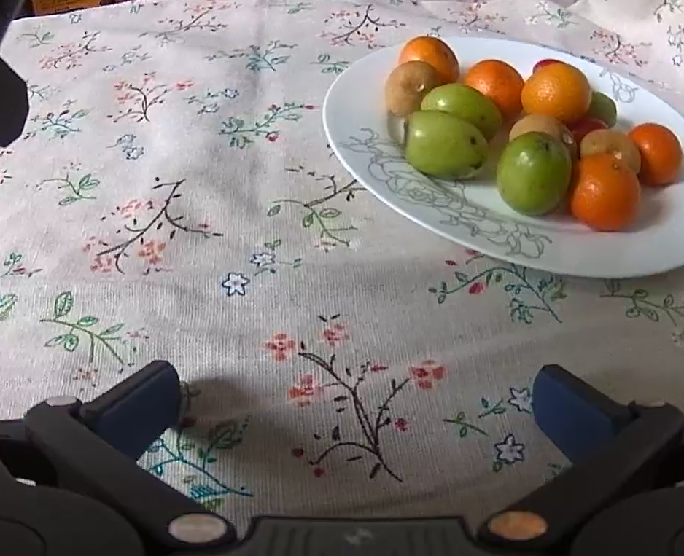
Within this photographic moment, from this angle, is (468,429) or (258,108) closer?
(468,429)

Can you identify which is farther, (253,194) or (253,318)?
(253,194)

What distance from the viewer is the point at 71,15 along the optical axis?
1.183ft

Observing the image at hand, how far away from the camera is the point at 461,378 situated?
6.35 inches

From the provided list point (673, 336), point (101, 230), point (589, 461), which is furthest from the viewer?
point (101, 230)

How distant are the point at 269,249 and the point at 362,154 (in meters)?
0.056

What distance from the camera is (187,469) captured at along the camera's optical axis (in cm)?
13.8

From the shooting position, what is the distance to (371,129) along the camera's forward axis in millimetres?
239

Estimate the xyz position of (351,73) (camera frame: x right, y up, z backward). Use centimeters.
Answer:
(0.5, 10.7, -27.2)

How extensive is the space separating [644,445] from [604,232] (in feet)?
0.480

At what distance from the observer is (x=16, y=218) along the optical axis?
0.683 ft

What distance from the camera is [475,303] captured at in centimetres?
18.4

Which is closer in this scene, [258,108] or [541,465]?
[541,465]

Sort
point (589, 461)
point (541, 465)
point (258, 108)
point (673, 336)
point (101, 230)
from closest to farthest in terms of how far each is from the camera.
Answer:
point (589, 461) → point (541, 465) → point (673, 336) → point (101, 230) → point (258, 108)

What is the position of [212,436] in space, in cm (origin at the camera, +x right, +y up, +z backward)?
(-3.6, -4.5, -14.5)

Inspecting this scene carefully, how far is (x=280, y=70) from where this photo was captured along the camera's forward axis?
30.1 centimetres

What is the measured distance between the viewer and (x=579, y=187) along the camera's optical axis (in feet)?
0.639

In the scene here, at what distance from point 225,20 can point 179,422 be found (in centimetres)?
30.2

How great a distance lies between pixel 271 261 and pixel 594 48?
1.020 ft

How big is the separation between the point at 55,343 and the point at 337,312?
9.7 centimetres

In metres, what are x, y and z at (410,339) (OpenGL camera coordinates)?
(0.022, -0.020, -0.172)

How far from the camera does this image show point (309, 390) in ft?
0.517

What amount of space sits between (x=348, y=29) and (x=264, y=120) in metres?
0.124
